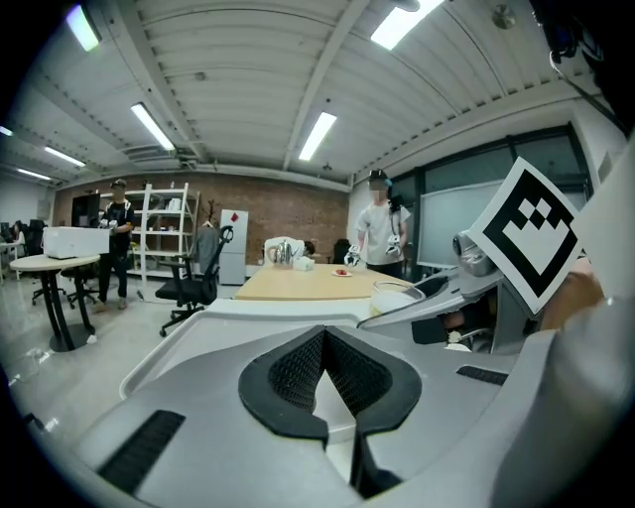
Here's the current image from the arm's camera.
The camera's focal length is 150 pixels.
Which sits in front relative to the camera, pixel (x=264, y=138) or pixel (x=394, y=123)? Pixel (x=394, y=123)
Depth to pixel (x=425, y=183), please. No need to be exact. About 232cm
Estimate the camera's range to pixel (x=268, y=151). No need to be exact. About 272cm
For the log: distance between pixel (x=425, y=183) and pixel (x=268, y=151)? No need to be exact. About 318cm
What distance separates pixel (x=351, y=177) from the camera? No need to be exact. About 362cm
Depth reading at pixel (x=233, y=239)? No need to be exact. About 265cm
How far apart are pixel (x=276, y=155) and pixel (x=233, y=239) in real space, point to point? No need to be exact. About 202cm
